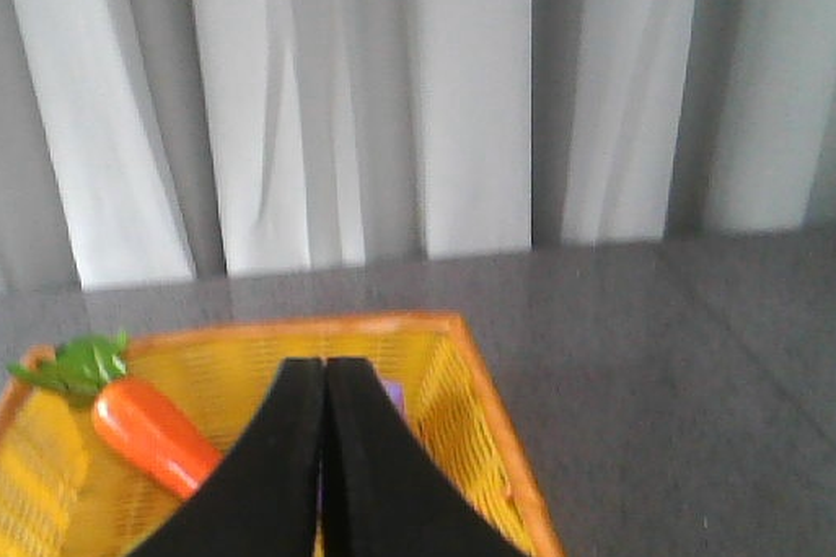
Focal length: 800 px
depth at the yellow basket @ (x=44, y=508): 46cm
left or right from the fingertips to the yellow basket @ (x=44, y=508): Left
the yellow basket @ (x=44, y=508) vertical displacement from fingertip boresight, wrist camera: 24cm down
